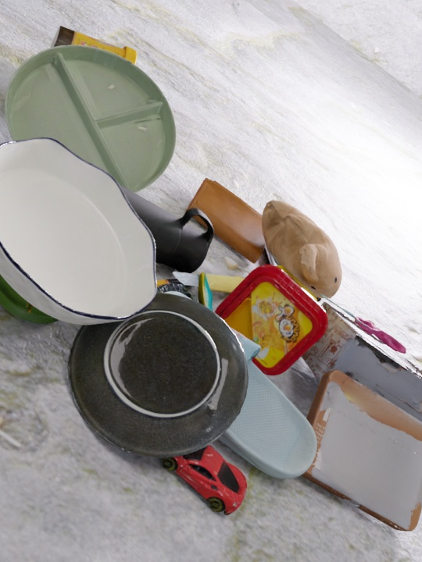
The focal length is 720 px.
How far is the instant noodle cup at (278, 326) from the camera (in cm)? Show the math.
Opposite edges: (239, 283), (305, 353)
Physical span ≈ 12.2 cm
Span in the image = √((305 - 239)² + (353 - 283)²) = 96 px
Distance from the camera = focal length × physical span / span in the image = 720 × 12.2 / 96 = 91.5 cm
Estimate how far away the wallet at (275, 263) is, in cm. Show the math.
Opposite edges: (263, 251), (319, 301)
Physical span ≈ 11.8 cm
Span in the image = √((319 - 263)² + (301 - 251)²) = 75 px
Distance from the camera = focal length × physical span / span in the image = 720 × 11.8 / 75 = 113.3 cm
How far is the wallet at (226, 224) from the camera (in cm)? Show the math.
Opposite edges: (195, 192), (264, 246)
Physical span ≈ 13.3 cm
Span in the image = √((264 - 195)² + (246 - 192)²) = 88 px
Distance from the camera = focal length × physical span / span in the image = 720 × 13.3 / 88 = 108.8 cm
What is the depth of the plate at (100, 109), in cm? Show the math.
Opposite edges: (13, 75), (175, 144)
Physical span ≈ 23.1 cm
Span in the image = √((175 - 13)² + (144 - 75)²) = 176 px
Distance from the camera = focal length × physical span / span in the image = 720 × 23.1 / 176 = 94.5 cm
